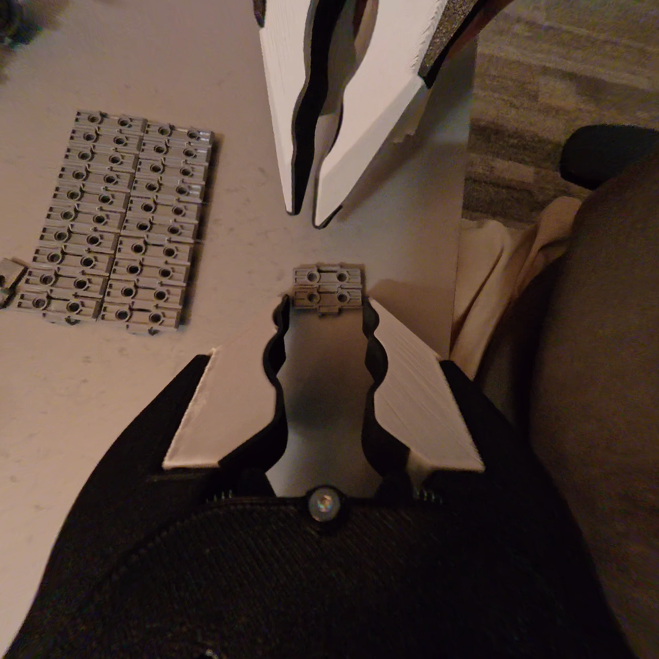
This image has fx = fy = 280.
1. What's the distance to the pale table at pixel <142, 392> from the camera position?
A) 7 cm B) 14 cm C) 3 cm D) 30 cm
B
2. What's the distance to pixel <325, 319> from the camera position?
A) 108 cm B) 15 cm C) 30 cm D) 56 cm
B
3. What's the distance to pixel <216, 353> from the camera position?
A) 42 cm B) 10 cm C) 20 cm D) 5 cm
B
